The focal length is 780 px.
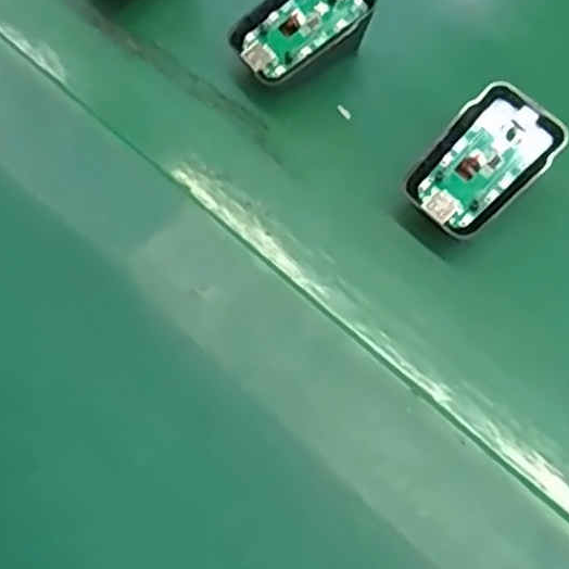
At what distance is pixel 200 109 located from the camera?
39.6cm

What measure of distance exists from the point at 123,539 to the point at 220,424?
0.06 meters

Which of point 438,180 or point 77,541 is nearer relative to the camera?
point 77,541

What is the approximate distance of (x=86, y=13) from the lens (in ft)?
1.37

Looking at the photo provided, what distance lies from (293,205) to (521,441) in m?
0.15

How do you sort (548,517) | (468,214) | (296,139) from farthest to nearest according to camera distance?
1. (296,139)
2. (468,214)
3. (548,517)

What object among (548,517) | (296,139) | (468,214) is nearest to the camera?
(548,517)

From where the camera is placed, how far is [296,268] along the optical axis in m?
0.36

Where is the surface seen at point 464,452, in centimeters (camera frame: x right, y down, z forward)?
(7.3, 6.8, 32.2)

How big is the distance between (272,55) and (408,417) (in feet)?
0.62

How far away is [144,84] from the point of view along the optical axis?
0.40m

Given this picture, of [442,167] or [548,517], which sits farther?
[442,167]

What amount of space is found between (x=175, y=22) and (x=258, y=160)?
0.315 feet

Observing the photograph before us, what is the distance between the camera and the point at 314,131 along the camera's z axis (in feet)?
1.30

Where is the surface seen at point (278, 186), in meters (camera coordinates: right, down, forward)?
(-0.003, -0.049, 0.385)

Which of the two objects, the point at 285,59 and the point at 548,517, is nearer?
the point at 548,517

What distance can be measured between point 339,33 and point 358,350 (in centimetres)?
16.0

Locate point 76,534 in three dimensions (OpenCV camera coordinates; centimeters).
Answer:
(-8.6, 10.3, 32.1)

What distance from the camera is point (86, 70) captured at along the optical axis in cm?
39.9

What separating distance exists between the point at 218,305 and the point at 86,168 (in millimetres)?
97

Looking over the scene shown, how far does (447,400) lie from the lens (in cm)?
34.0

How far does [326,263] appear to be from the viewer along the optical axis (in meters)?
0.37

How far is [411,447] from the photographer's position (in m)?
0.32
